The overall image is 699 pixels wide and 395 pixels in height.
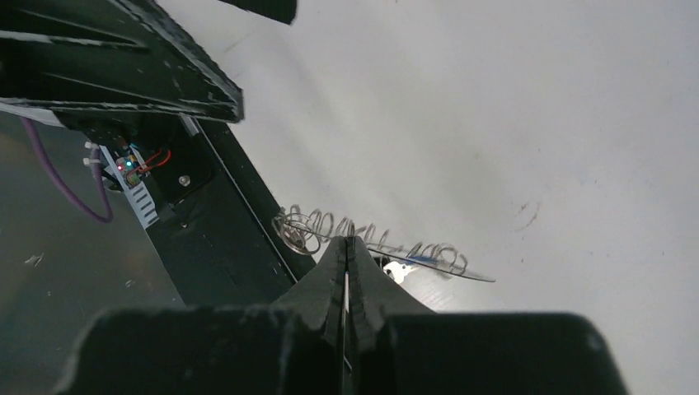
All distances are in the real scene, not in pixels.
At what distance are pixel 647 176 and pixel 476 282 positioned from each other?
0.731ft

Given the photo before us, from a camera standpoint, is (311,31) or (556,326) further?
(311,31)

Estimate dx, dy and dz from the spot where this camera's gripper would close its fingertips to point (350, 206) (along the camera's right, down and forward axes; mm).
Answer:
(2, -11, 276)

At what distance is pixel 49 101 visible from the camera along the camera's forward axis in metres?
0.12

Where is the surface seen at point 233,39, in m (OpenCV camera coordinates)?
(-0.157, -0.217, 0.475)

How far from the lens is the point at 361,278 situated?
3.83 inches

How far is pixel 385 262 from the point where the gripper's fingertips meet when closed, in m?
0.27

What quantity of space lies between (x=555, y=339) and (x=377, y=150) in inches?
15.99

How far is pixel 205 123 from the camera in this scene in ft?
1.54

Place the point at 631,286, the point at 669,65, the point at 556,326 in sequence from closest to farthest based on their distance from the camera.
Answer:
the point at 556,326
the point at 631,286
the point at 669,65

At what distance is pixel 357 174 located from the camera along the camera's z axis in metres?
0.43

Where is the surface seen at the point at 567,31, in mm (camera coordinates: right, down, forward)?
(261, -203, 423)

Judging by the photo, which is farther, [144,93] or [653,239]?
[653,239]

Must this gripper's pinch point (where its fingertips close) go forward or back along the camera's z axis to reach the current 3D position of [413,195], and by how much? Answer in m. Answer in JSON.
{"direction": "forward", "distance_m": 0.269}

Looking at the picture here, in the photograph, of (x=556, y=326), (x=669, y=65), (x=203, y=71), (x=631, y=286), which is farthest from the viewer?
(x=669, y=65)

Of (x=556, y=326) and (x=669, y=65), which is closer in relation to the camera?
(x=556, y=326)

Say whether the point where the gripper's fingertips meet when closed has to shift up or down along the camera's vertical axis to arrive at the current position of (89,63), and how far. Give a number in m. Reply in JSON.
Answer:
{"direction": "up", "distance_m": 0.062}

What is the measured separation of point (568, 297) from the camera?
0.38 meters

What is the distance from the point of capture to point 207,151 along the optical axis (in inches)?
18.06

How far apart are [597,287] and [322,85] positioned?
39.3 cm

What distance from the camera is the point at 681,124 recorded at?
0.39m

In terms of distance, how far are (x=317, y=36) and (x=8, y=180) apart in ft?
1.54

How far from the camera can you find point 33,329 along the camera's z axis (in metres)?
0.45

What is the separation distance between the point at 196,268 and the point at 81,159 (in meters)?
0.23

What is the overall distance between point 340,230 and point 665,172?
0.37m

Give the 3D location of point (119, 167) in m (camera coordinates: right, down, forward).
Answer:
(-0.306, -0.044, 0.467)

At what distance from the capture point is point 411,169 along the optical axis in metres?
0.42
